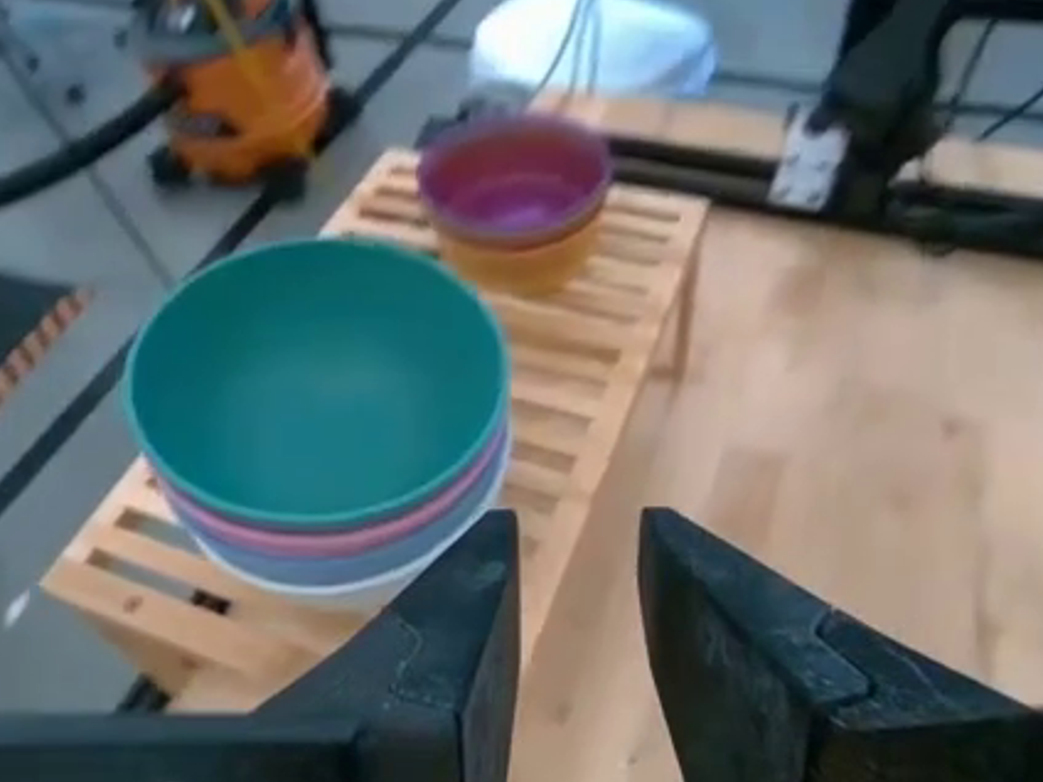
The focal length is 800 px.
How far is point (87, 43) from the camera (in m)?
3.03
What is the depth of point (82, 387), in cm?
191.4
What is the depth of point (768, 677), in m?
0.07
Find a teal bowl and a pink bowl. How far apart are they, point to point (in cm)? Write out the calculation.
Teal bowl: at (318, 384), depth ≈ 36.2 cm
Pink bowl: at (284, 544), depth ≈ 28.4 cm
Gap in the image plane ≈ 6.0 cm
Depth gap = 36.2 - 28.4 = 7.8 cm
Straight-line distance = √(gap in the image plane² + depth gap²) = √(6.0² + 7.8²) = 9.8 cm
